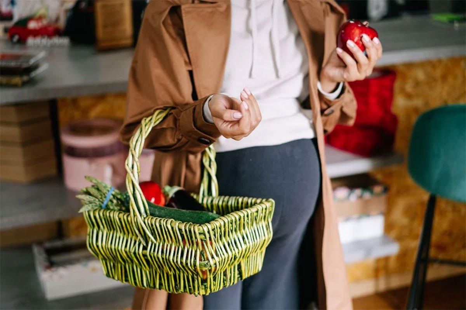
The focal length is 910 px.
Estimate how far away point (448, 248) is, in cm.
295.4
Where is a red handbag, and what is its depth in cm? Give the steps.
Pixel: (369, 117)
Edges: (356, 153), (386, 70)
Apparent size = √((386 − 356)² + (153 − 70)²) = 88 px
Physical size ≈ 23.7 cm
Depth = focal length × physical size / apparent size = 910 × 23.7 / 88 = 245.1 cm
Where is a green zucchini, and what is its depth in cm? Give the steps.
Pixel: (176, 212)
Edges: (125, 202), (218, 217)
Apparent size = √((218 − 125)² + (217 − 202)²) = 94 px
Physical size ≈ 16.9 cm
Depth = focal length × physical size / apparent size = 910 × 16.9 / 94 = 163.6 cm
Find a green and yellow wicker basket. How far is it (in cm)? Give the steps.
Pixel: (180, 240)
Edges: (88, 225), (268, 243)
Apparent size = √((268 − 88)² + (243 − 225)²) = 181 px
Physical size ≈ 32.5 cm
Depth = focal length × physical size / apparent size = 910 × 32.5 / 181 = 163.4 cm
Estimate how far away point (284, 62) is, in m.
1.788
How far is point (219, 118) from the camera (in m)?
1.565
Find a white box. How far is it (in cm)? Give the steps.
Pixel: (69, 269)
Edges: (34, 256), (124, 285)
Apparent size = √((124 − 34)² + (285 − 256)²) = 95 px
Physical size ≈ 25.4 cm
Depth = focal length × physical size / apparent size = 910 × 25.4 / 95 = 243.3 cm
